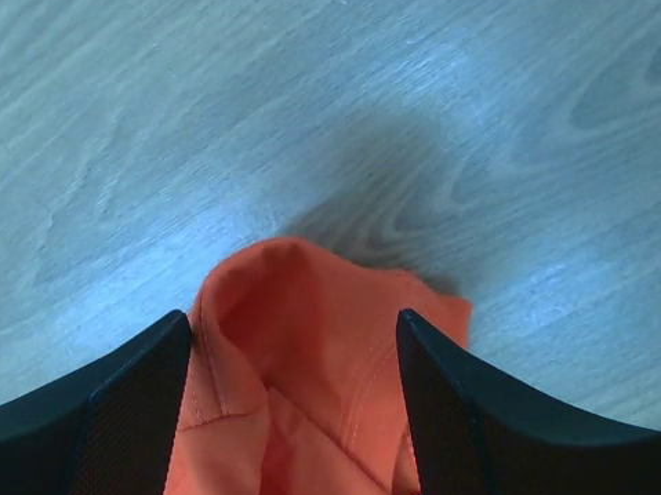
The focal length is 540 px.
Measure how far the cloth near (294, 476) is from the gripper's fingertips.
~0.070 m
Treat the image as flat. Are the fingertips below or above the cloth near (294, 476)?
above
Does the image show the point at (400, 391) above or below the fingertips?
below
